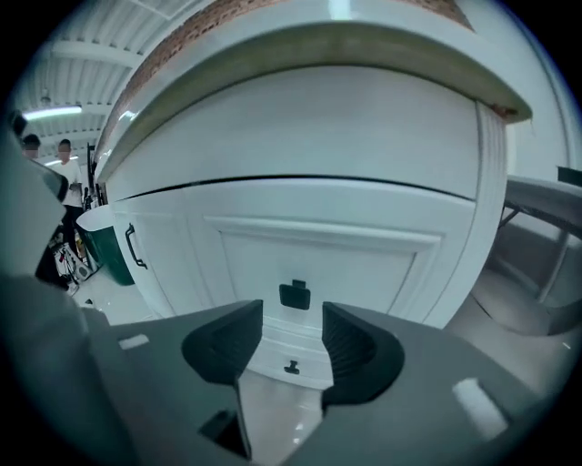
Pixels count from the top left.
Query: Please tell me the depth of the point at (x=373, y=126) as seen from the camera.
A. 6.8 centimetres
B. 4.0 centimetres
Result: A
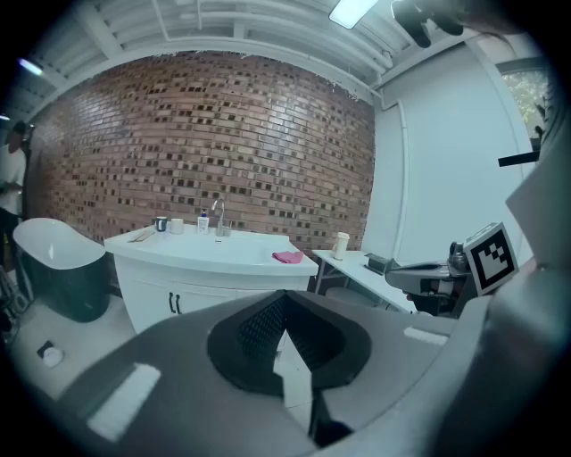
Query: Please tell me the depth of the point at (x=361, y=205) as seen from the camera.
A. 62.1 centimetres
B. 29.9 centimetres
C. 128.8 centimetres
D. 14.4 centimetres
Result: C
